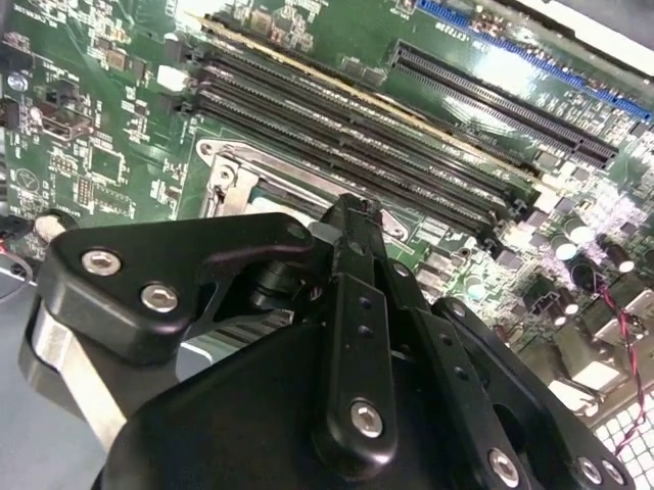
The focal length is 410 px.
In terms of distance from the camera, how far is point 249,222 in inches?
4.07

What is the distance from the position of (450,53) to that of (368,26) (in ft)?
0.102

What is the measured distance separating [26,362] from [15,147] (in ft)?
0.544

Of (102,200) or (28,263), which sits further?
(28,263)

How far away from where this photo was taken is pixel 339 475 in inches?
2.35

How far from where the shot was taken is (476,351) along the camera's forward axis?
0.344 feet

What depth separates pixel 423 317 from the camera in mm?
98

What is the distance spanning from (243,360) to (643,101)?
0.161 metres

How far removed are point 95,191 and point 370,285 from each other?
0.536ft

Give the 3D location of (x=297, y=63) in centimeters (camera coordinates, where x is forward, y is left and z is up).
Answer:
(15.1, 1.0, 6.7)

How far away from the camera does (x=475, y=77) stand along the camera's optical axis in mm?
148

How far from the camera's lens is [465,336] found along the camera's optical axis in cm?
10.8

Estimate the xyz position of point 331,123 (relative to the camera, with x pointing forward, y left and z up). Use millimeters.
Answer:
(163, -3, 48)

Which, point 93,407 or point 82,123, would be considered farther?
point 82,123

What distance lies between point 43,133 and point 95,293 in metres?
0.168

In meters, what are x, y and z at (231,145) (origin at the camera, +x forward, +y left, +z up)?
(0.176, 0.041, 0.043)

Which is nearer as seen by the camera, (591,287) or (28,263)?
(591,287)

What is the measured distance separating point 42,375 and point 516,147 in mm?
166

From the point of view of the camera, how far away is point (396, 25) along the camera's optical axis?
0.144m

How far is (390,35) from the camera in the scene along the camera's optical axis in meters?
0.146

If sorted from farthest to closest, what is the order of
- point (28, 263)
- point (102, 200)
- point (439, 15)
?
point (28, 263) → point (102, 200) → point (439, 15)

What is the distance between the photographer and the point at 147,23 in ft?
0.514

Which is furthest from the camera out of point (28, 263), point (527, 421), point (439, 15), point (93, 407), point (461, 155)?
point (28, 263)
